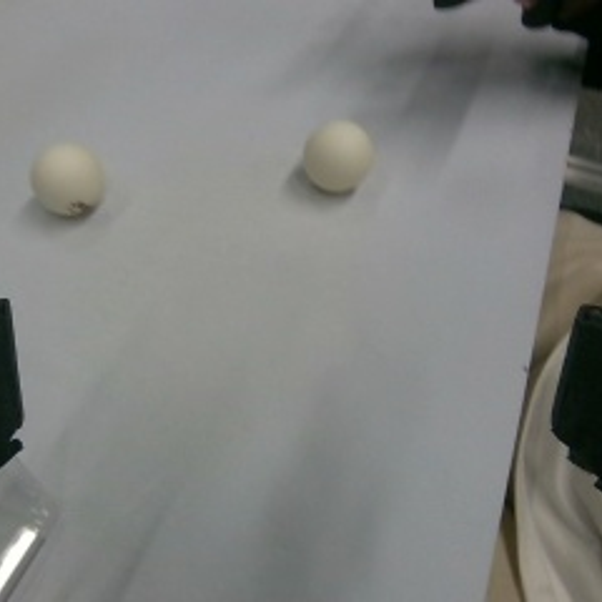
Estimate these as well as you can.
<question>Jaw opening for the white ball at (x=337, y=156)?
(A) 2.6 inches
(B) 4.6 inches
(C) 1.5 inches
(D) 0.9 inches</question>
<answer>(C) 1.5 inches</answer>
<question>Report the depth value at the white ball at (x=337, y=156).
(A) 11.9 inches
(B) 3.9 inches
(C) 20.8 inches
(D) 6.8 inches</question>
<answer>(A) 11.9 inches</answer>
